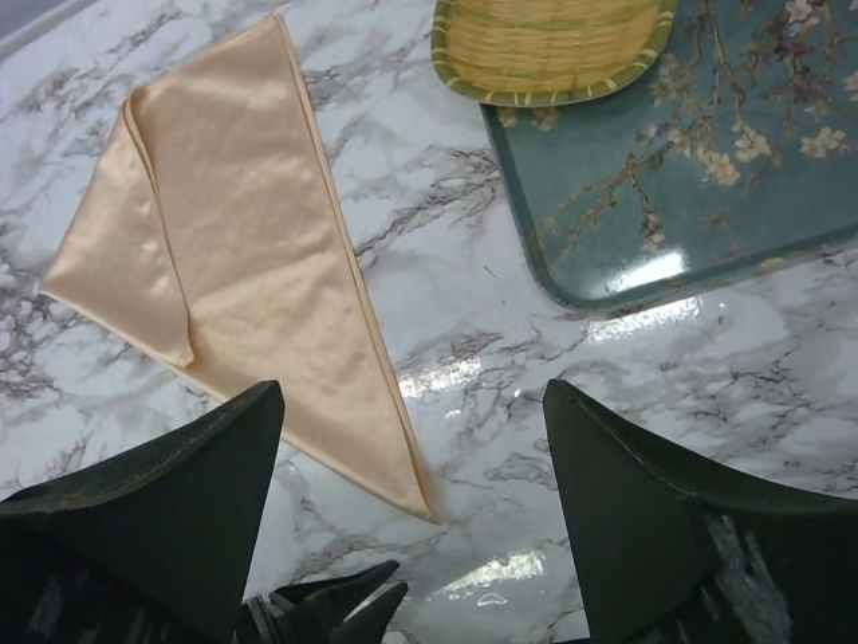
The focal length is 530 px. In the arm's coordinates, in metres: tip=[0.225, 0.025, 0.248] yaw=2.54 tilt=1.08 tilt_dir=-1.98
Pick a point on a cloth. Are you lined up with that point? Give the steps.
Cloth: pixel (207, 247)
Going straight down, the gripper lands at: (536, 408)
Offset right in the image ≈ -0.293 m
Offset up in the image ≈ 0.149 m
Image right, in the arm's axes = (cos(yaw), sin(yaw)) = (cos(2.54), sin(2.54)) = (-0.824, 0.566)
Image up, in the arm's axes = (-sin(yaw), cos(yaw)) = (-0.566, -0.824)
Move = offset right · image right + offset up · image up = -0.293 · (-0.824, 0.566) + 0.149 · (-0.566, -0.824) = (0.157, -0.289) m
New position = tip + move = (0.225, 0.025) + (0.157, -0.289) = (0.382, -0.264) m
Distance to move = √(0.157² + (-0.289)²) = 0.329 m
Lined up (within 0.02 m)? 0.329 ≥ 0.02, so no
